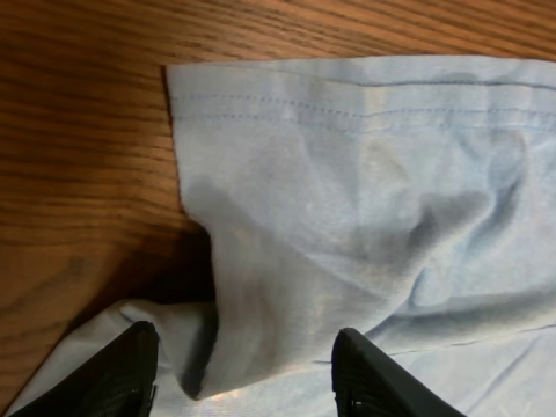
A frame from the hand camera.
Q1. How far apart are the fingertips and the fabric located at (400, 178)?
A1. The fingertips are 8.9 cm from the fabric located at (400, 178).

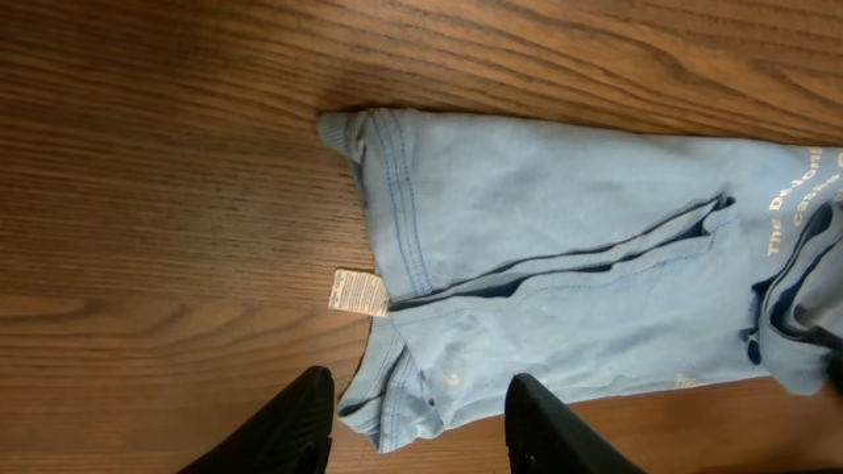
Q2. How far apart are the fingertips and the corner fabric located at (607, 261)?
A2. The fingertips are 16.0 cm from the corner fabric located at (607, 261).

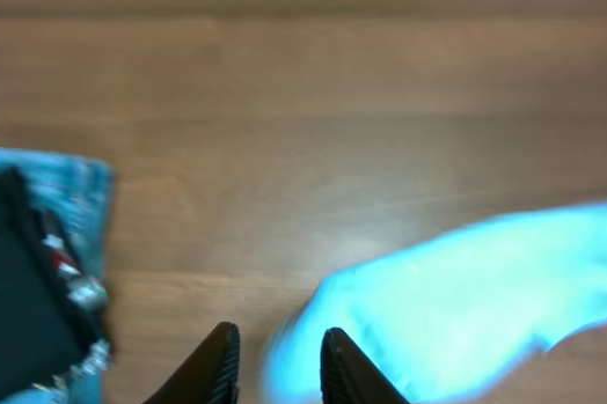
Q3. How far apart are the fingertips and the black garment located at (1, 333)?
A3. The fingertips are 34.0 cm from the black garment located at (1, 333).

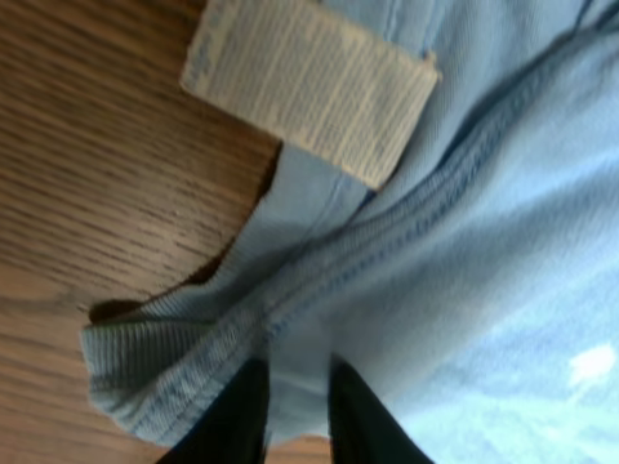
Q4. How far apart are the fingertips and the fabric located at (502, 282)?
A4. The fingertips are 5.5 cm from the fabric located at (502, 282).

